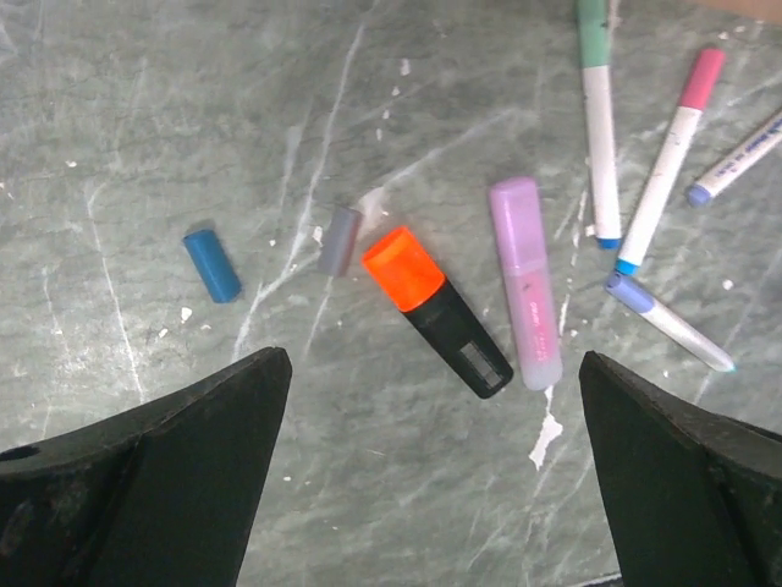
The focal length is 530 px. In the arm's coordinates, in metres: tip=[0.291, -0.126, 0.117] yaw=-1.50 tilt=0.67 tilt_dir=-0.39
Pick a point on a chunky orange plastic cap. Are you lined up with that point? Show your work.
Chunky orange plastic cap: at (401, 265)
Where the gripper would land, going straight down: (368, 272)
Error right in the image ≈ 0.014 m
Error up in the image ≈ 0.003 m
Image right, in the arm's axes = (cos(yaw), sin(yaw)) = (cos(-1.50), sin(-1.50)) = (0.071, -0.997)
Image up, in the arm's axes = (-sin(yaw), cos(yaw)) = (0.997, 0.071)
Move = error right × image right + error up × image up = 0.014 × (0.071, -0.997) + 0.003 × (0.997, 0.071) = (0.004, -0.014) m
Goal = tip + move = (0.291, -0.126) + (0.004, -0.014) = (0.295, -0.140) m
Distance to move = √(0.004² + (-0.014)²) = 0.015 m
Lined up (within 0.02 m)? 0.015 < 0.02, so yes
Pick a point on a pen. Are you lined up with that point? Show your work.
Pen: at (627, 292)
Where the gripper would land, going straight down: (368, 272)
Error right in the image ≈ 0.145 m
Error up in the image ≈ -0.022 m
Image right, in the arm's axes = (cos(yaw), sin(yaw)) = (cos(-1.50), sin(-1.50)) = (0.071, -0.997)
Image up, in the arm's axes = (-sin(yaw), cos(yaw)) = (0.997, 0.071)
Move = error right × image right + error up × image up = 0.145 × (0.071, -0.997) + (-0.022) × (0.997, 0.071) = (-0.012, -0.146) m
Goal = tip + move = (0.291, -0.126) + (-0.012, -0.146) = (0.279, -0.272) m
Distance to move = √((-0.012)² + (-0.146)²) = 0.146 m
Lined up (within 0.02 m)? 0.146 ≥ 0.02, so no
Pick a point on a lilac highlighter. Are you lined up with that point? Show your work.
Lilac highlighter: at (512, 195)
Where the gripper would land, going straight down: (368, 272)
Error right in the image ≈ 0.067 m
Error up in the image ≈ 0.034 m
Image right, in the arm's axes = (cos(yaw), sin(yaw)) = (cos(-1.50), sin(-1.50)) = (0.071, -0.997)
Image up, in the arm's axes = (-sin(yaw), cos(yaw)) = (0.997, 0.071)
Move = error right × image right + error up × image up = 0.067 × (0.071, -0.997) + 0.034 × (0.997, 0.071) = (0.039, -0.064) m
Goal = tip + move = (0.291, -0.126) + (0.039, -0.064) = (0.330, -0.190) m
Distance to move = √(0.039² + (-0.064)²) = 0.075 m
Lined up (within 0.02 m)? 0.075 ≥ 0.02, so no
